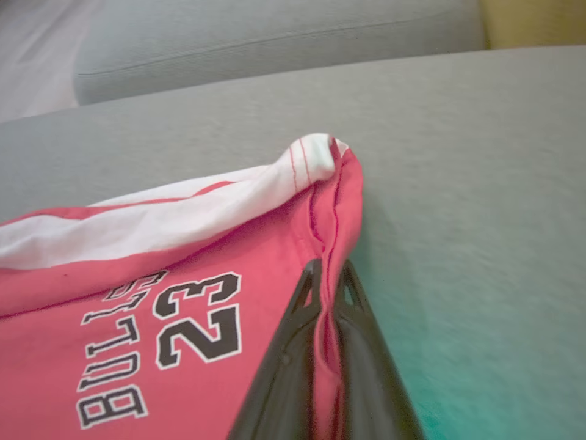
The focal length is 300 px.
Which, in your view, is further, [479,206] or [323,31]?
[323,31]

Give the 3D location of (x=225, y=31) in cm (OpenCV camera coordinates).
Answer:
(-8.0, -22.6, 38.8)

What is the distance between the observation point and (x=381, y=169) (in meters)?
0.162

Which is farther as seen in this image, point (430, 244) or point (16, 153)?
point (16, 153)

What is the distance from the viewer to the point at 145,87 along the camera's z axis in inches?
16.21

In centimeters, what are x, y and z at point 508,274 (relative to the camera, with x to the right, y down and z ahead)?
(9.0, 2.3, 11.5)

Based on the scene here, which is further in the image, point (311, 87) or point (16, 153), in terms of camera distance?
point (16, 153)

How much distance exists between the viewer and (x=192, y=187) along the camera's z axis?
17.7 centimetres

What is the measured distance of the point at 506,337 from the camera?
0.336ft

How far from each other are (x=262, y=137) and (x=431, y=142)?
104mm

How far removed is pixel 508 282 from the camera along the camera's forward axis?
0.114 meters

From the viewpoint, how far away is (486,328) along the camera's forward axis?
0.106m

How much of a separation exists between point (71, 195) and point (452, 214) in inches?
9.16

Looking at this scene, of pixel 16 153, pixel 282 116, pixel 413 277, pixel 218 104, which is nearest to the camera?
pixel 413 277

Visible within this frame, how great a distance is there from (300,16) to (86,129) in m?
0.260

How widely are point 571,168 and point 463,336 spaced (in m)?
0.107

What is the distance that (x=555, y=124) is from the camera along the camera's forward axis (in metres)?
0.157

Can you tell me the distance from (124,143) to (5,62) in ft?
6.817

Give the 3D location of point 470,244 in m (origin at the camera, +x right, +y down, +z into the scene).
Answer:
(0.079, 0.011, 0.127)

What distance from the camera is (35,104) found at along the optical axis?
128.6 centimetres

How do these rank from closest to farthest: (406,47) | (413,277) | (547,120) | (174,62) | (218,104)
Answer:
(413,277) < (547,120) < (218,104) < (406,47) < (174,62)

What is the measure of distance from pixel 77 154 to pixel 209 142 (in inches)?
4.25

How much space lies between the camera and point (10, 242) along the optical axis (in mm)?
169
